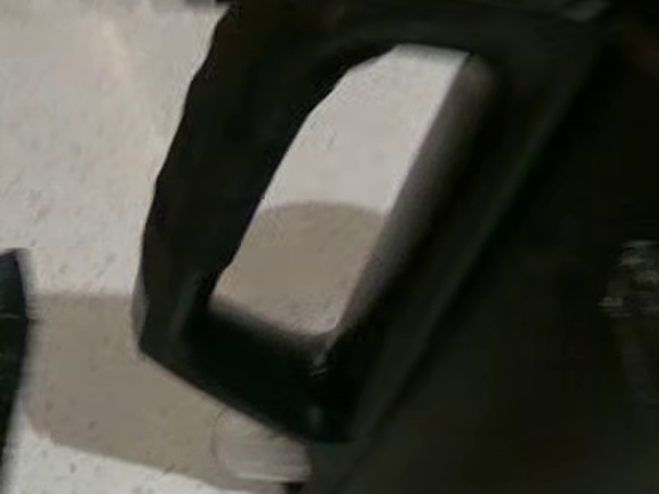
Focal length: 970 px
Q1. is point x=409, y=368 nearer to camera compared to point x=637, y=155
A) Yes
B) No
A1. B) No

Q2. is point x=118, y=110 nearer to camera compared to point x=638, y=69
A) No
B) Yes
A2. A) No

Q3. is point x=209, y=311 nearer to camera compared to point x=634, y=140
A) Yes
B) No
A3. B) No

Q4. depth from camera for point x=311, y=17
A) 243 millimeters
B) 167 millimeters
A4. B) 167 millimeters

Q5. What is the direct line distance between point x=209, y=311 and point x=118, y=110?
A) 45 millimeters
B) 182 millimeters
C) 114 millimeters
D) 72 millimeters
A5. B) 182 millimeters

